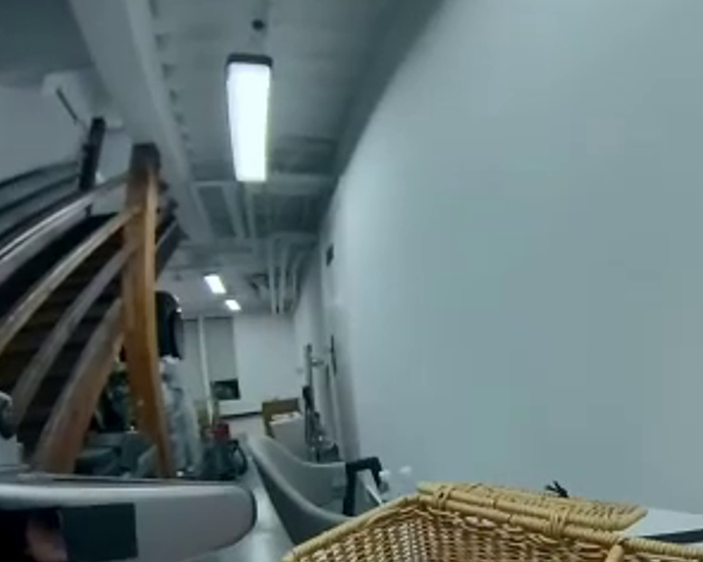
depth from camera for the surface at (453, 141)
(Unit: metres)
1.04 meters
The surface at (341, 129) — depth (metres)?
2.84 meters
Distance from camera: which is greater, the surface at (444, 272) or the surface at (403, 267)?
the surface at (403, 267)
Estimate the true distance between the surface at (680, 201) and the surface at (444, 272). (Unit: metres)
0.73 meters
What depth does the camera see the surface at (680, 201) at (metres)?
0.37 meters
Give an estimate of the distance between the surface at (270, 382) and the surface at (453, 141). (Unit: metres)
4.14 meters
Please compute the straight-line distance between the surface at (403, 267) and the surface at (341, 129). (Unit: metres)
1.80 meters
